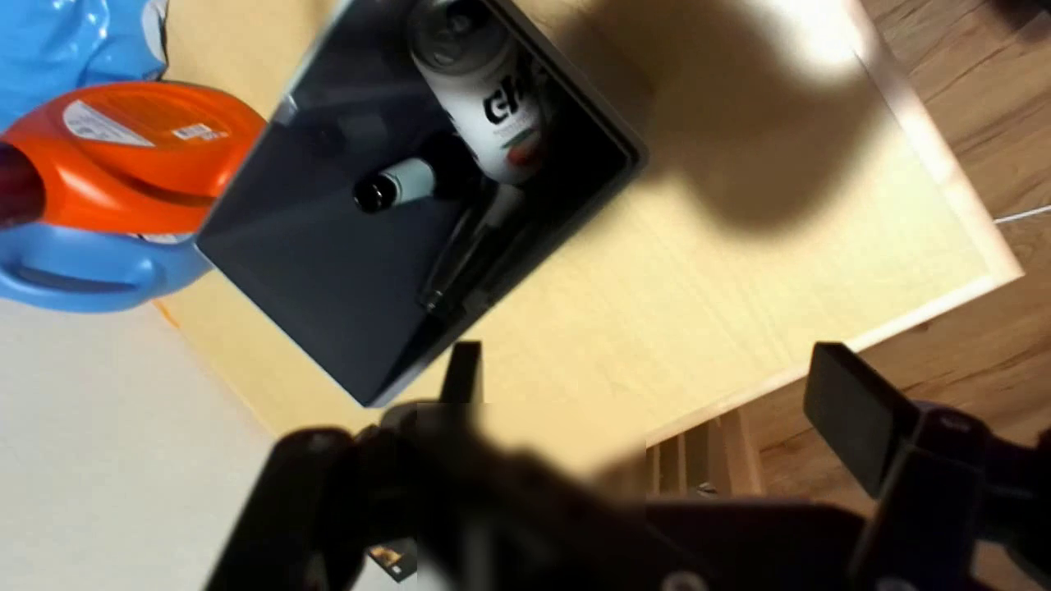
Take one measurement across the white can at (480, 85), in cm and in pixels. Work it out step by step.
Actual size ≈ 5.2 cm
Endpoints: (444, 108), (524, 59)
Size in pixels = sqrt((524 - 444)^2 + (108 - 59)^2) = 94 px
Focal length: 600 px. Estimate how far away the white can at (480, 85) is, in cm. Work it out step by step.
Depth = focal length * actual size / size in pixels = 600 * 5.2 / 94 = 33.2 cm
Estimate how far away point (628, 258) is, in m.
0.650
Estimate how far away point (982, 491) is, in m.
0.090
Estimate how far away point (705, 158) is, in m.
0.592
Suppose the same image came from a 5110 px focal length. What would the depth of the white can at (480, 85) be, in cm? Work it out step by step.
Depth = focal length * actual size / size in pixels = 5110 * 5.2 / 94 = 282.7 cm
